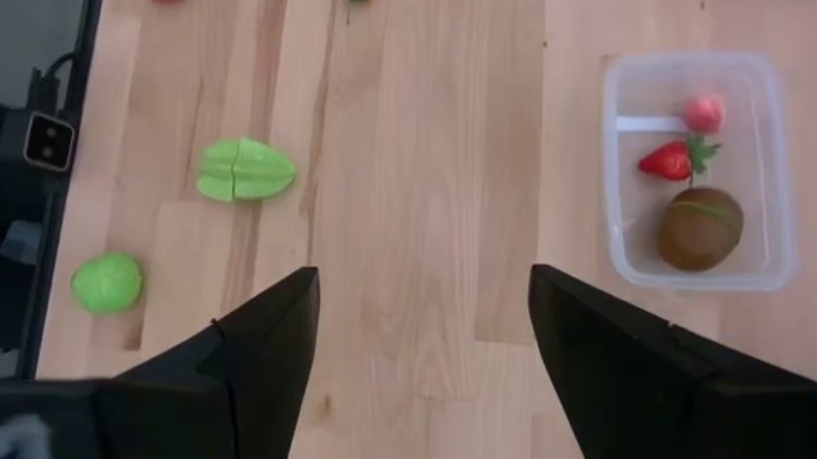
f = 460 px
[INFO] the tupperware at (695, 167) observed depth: 34.7 cm
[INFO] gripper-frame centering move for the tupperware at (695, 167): 23.3 cm right, then 3.8 cm down
